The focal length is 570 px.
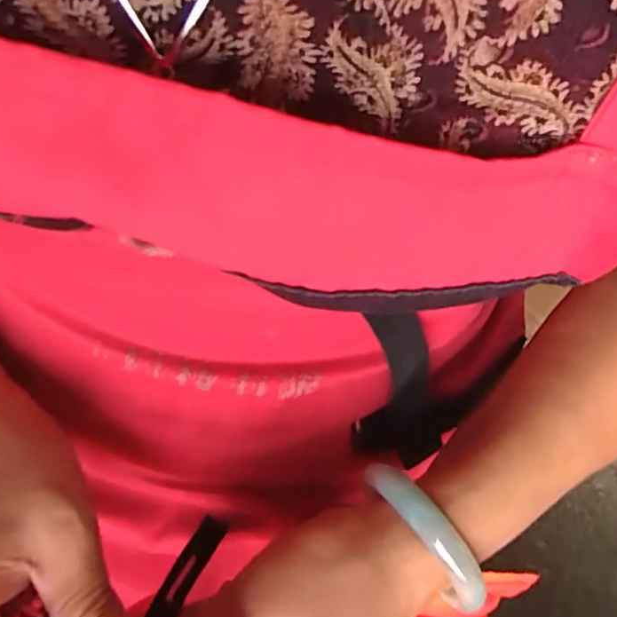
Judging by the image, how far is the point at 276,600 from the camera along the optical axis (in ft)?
0.652

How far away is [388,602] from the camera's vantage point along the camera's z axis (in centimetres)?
20.3

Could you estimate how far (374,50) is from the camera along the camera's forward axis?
0.145 m

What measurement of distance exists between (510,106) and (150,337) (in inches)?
6.36

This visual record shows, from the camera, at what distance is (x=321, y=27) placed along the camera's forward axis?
0.472 ft

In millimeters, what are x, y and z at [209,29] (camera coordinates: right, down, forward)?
(-25, -70, 148)

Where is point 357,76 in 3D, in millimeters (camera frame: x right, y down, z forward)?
(13, -59, 148)

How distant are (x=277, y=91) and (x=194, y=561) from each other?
18.3 centimetres

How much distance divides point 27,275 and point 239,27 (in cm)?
13.9

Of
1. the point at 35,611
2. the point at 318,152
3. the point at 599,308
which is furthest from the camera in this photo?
the point at 599,308

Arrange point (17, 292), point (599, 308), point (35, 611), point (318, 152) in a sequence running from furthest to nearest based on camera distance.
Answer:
point (599, 308)
point (17, 292)
point (35, 611)
point (318, 152)

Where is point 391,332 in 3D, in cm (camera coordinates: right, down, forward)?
(3.4, 1.0, 23.4)

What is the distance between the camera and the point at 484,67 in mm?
142

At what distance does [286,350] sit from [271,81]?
11.8 cm

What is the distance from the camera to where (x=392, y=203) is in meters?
0.149

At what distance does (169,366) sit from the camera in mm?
241

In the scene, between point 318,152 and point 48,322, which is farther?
point 48,322

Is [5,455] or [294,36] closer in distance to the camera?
[294,36]

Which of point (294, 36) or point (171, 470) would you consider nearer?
point (294, 36)

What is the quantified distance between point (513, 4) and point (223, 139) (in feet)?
0.243

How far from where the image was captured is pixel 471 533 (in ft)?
0.715

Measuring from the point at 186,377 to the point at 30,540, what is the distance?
8.0 centimetres

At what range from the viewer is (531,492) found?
0.232 meters
